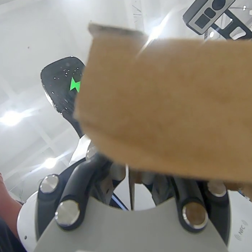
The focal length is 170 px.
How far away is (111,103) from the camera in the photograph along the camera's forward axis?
0.07m

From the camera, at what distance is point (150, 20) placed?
4287mm

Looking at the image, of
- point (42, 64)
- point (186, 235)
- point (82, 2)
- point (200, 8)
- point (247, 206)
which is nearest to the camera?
point (186, 235)

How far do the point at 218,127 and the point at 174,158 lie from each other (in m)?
0.02

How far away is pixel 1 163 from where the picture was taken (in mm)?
4429

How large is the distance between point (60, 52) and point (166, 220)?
4.51 meters

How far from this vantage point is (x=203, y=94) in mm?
65

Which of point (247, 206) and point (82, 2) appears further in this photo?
point (82, 2)

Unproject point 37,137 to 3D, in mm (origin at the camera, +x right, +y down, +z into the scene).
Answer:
(-2276, 301, 4604)

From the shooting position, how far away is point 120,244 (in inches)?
2.35

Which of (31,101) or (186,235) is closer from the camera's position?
(186,235)

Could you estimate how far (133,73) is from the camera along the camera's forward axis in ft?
0.22

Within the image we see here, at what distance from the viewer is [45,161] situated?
485.9 centimetres

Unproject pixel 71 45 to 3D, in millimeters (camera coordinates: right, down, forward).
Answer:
(-1274, -1935, 3913)

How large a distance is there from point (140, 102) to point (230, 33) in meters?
0.28

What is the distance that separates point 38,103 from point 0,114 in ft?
2.90

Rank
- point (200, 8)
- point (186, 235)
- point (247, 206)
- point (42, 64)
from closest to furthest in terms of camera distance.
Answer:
point (186, 235) < point (200, 8) < point (247, 206) < point (42, 64)

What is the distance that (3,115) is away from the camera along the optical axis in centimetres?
405.9

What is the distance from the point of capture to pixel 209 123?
66mm

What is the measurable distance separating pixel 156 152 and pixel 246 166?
3.4cm

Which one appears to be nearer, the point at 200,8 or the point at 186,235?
the point at 186,235

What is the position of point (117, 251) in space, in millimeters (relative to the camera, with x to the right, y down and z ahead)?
(-2, 38, 58)

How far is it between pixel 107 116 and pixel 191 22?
22.8 cm
